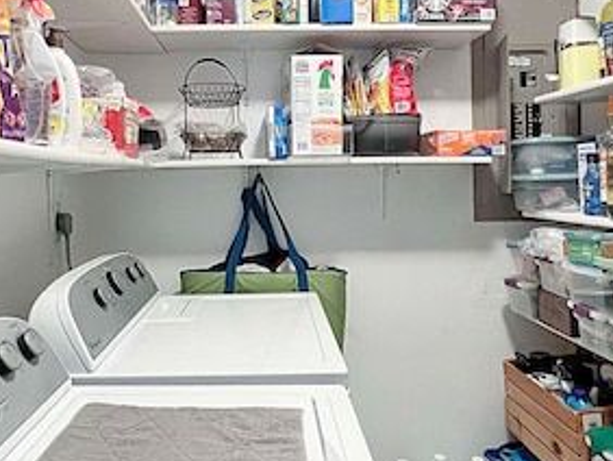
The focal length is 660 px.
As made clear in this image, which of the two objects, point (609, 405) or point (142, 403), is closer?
point (142, 403)

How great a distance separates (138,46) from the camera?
228 centimetres

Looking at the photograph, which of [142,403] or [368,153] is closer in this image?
[142,403]

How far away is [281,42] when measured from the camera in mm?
2316

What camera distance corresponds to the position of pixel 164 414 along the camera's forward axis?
1.00m

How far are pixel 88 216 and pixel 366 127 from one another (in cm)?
107

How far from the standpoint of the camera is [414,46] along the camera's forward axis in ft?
7.75

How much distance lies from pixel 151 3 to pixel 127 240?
868 millimetres

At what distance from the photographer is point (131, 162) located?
1.61 m

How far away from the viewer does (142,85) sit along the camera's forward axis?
2415mm

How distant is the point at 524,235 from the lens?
2.50m

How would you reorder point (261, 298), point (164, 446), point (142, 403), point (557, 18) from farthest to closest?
point (557, 18), point (261, 298), point (142, 403), point (164, 446)

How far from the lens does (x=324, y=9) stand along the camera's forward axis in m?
2.13

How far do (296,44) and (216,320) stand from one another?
3.73ft

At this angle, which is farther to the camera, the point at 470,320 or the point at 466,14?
the point at 470,320

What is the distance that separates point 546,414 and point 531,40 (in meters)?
1.29

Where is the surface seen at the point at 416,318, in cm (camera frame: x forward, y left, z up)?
(251, -41, -33)

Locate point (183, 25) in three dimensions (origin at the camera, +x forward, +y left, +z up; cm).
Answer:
(209, 40, 66)

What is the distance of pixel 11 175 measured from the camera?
5.45ft

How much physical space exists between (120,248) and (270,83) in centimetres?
83

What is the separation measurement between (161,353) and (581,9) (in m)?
1.99

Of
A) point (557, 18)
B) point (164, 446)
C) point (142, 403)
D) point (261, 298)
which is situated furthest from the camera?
point (557, 18)

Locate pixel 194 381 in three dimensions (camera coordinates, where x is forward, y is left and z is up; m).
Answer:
(1.18, 0.21, -0.27)
